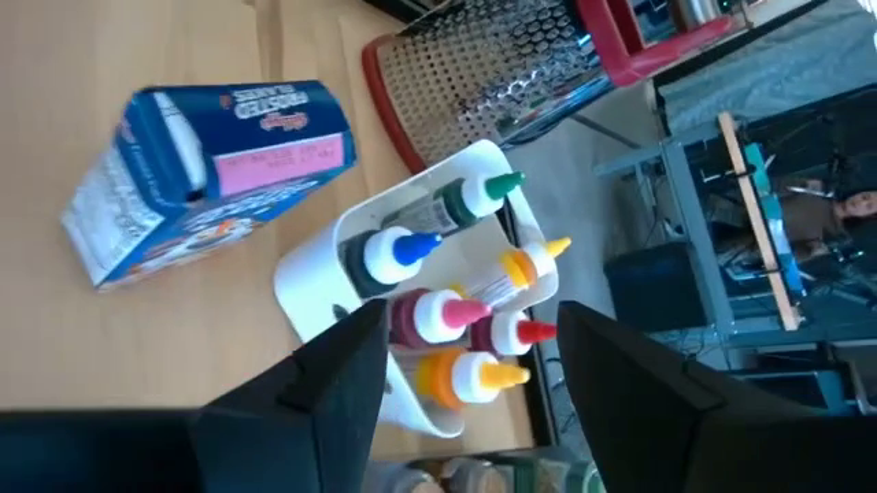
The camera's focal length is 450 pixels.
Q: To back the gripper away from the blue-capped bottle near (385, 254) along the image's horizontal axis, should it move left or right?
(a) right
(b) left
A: a
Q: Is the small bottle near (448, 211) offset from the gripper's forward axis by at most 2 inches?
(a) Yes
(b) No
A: a
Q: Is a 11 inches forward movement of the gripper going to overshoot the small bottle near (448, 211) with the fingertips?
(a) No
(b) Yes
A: b
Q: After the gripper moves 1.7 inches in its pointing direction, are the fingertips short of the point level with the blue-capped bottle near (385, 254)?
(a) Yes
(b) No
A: a
